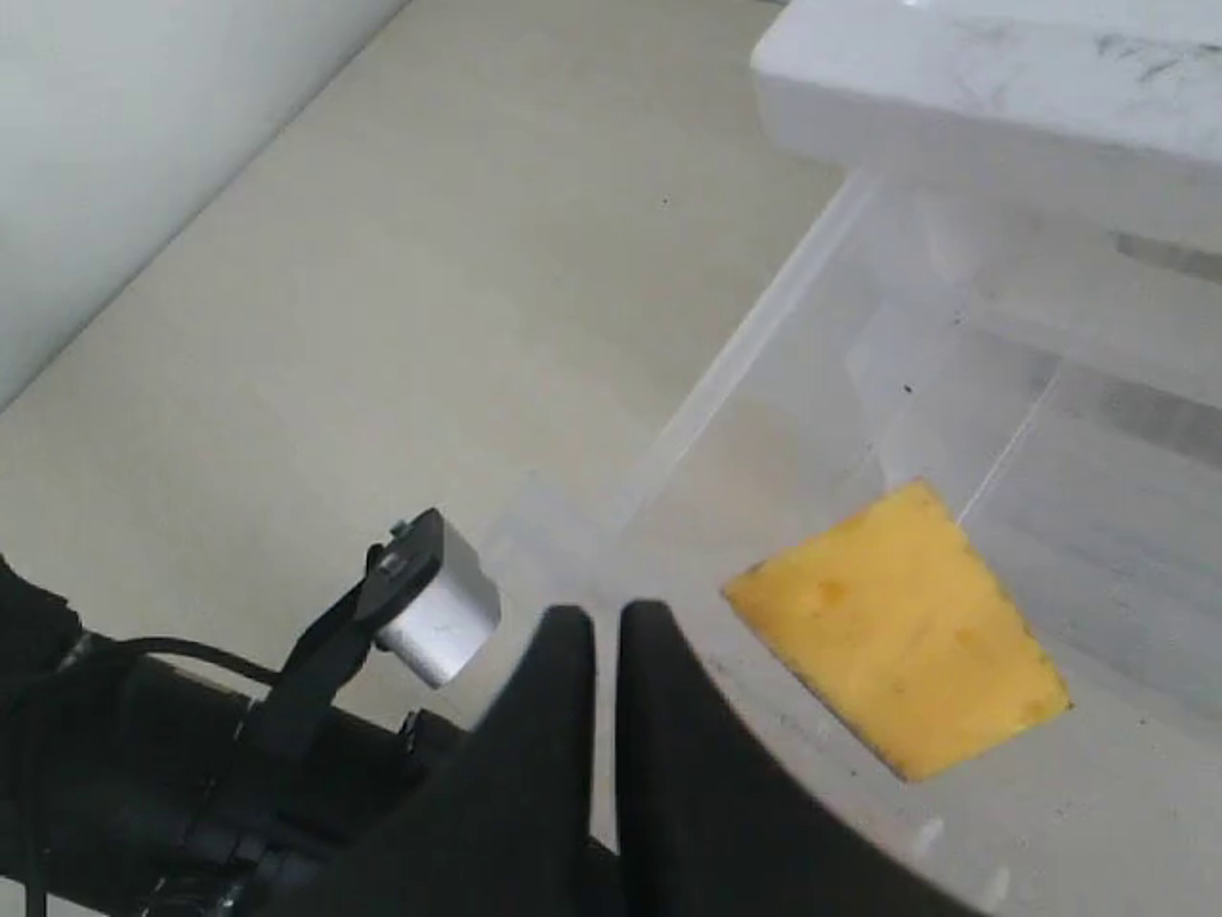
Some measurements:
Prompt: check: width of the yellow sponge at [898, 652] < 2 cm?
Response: No

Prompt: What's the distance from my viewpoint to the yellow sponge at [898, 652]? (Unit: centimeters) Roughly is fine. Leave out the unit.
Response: 15

